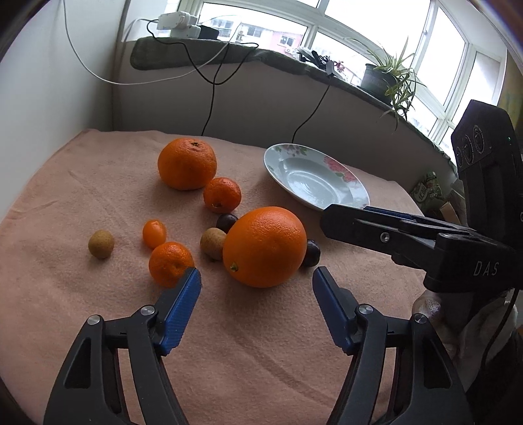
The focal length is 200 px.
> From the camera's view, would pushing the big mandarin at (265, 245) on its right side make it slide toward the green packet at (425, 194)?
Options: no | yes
no
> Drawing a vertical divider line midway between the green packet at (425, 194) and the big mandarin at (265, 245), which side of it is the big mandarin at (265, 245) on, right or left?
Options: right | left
left
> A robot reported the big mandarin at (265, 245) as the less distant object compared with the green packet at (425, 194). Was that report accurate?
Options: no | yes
yes
